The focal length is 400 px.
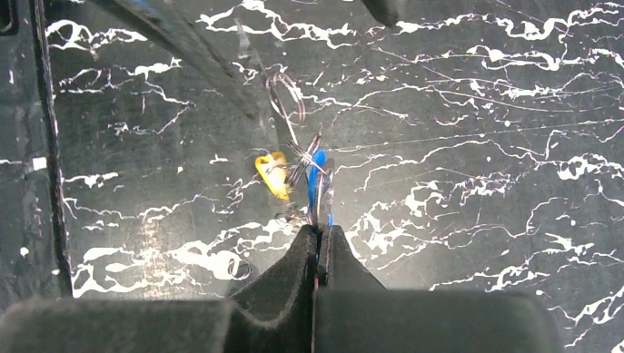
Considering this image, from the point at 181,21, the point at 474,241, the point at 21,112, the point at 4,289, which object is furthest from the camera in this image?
the point at 474,241

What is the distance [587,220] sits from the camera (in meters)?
0.423

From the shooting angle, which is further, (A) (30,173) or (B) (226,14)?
(B) (226,14)

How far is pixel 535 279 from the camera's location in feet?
1.324

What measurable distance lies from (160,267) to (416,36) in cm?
34.4

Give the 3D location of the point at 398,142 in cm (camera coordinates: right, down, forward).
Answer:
(8.9, -3.5, 40.2)

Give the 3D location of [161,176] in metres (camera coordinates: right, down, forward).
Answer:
(-0.134, 0.000, 0.364)

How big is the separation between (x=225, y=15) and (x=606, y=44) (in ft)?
1.484

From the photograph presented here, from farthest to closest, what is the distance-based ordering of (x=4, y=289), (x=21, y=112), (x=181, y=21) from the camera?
1. (x=21, y=112)
2. (x=4, y=289)
3. (x=181, y=21)

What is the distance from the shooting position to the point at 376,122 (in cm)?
40.1

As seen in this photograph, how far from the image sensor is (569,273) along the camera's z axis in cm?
41.1

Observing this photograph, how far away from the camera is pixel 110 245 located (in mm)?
350

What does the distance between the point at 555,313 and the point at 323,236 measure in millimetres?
400

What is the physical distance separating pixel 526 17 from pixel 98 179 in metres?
0.485

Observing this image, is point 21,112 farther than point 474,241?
No

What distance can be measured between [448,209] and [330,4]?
0.804 feet

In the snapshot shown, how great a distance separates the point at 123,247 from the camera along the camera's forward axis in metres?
0.351

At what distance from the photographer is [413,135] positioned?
0.405 meters

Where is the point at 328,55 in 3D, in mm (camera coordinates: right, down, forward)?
(17, -122, 403)

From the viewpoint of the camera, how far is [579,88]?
446mm

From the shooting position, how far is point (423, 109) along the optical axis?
1.348ft

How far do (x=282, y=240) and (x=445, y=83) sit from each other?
0.790 ft

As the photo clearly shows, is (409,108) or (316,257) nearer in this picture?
(316,257)
